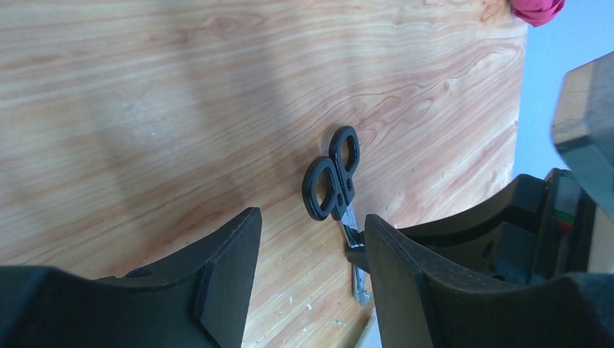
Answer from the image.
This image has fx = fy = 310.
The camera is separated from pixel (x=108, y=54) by 103 mm.
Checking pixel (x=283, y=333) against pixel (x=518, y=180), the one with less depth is pixel (x=518, y=180).
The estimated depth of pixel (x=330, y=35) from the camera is 173 mm.
